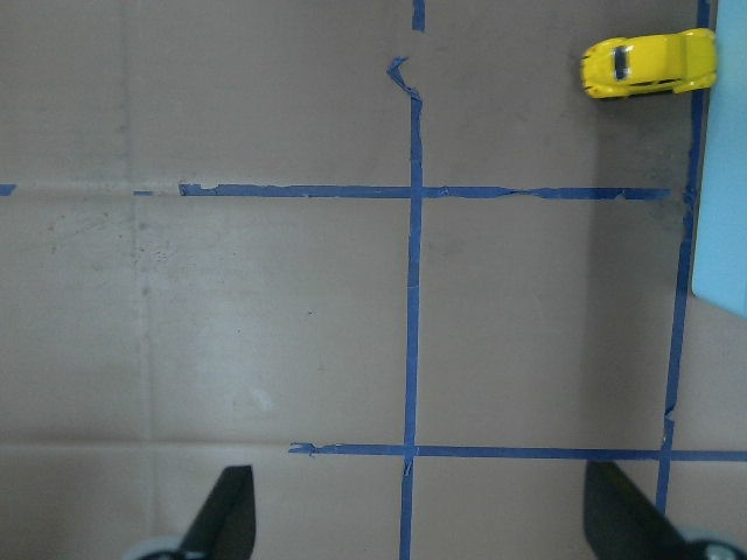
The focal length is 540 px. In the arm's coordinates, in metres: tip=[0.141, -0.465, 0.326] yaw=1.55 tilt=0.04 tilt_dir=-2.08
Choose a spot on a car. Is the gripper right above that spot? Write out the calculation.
Car: pixel (621, 67)
Spot straight below the gripper: (402, 316)
Error right in the picture ≈ 0.175 m
Error up in the picture ≈ 0.204 m
Picture right, in the arm's axes = (cos(yaw), sin(yaw)) = (cos(1.55), sin(1.55)) = (0.021, 1.000)
Picture up, in the arm's axes = (-sin(yaw), cos(yaw)) = (-1.000, 0.021)
Move = error right × picture right + error up × picture up = 0.175 × (0.021, 1.000) + 0.204 × (-1.000, 0.021) = (-0.200, 0.179) m
New position = tip + move = (0.141, -0.465) + (-0.200, 0.179) = (-0.059, -0.286) m
Distance to move = √((-0.200)² + 0.179²) = 0.268 m
Lined up (within 0.02 m)? 0.268 ≥ 0.02, so no
